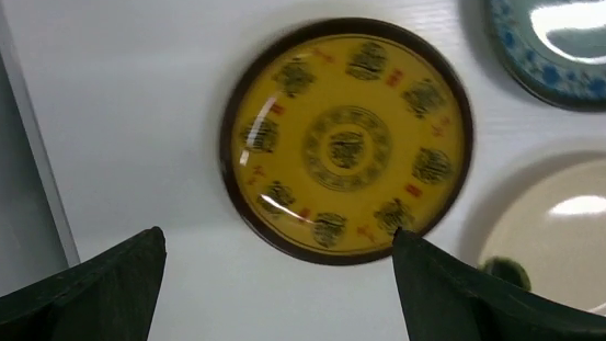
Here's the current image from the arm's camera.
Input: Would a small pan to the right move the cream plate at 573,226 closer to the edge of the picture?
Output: no
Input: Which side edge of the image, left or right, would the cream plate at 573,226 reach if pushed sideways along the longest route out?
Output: left
